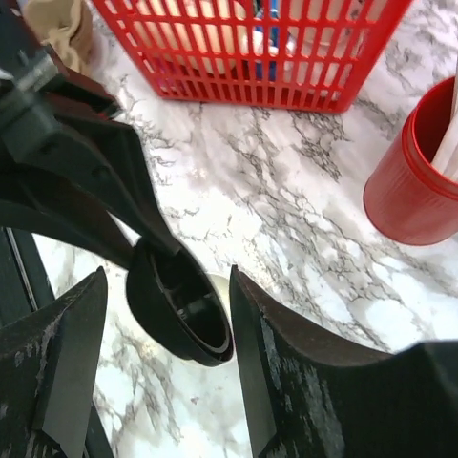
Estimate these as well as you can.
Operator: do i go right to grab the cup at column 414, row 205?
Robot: Yep
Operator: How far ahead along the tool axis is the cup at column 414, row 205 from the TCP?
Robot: 0.149 meters
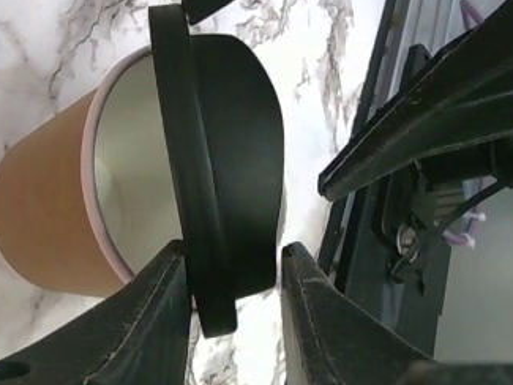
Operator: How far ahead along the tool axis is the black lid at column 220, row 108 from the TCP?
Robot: 0.021 meters
